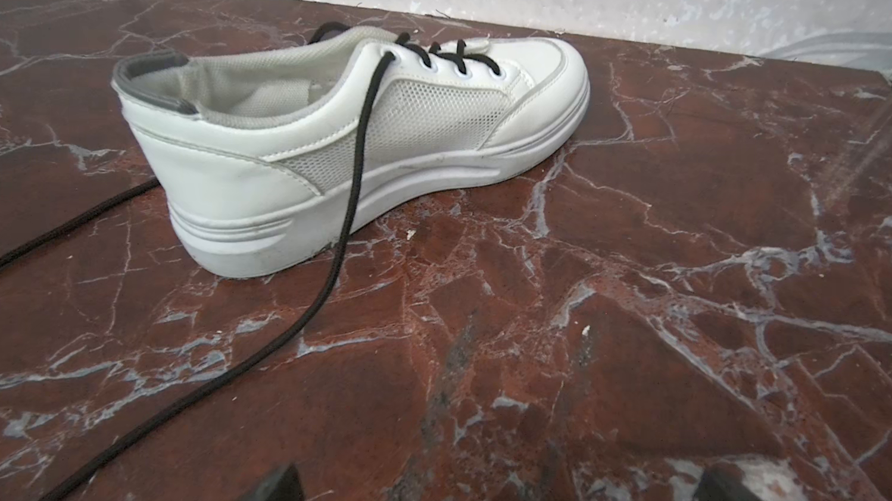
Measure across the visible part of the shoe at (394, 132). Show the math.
Physical size ~ 21.8 cm
Opposite edges: (154, 173), (587, 101)
Size in the image = sqrt((587 - 154)**2 + (173 - 101)**2) = 439 px
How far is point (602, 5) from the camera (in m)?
0.380
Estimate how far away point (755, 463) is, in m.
0.158
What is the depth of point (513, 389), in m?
0.172
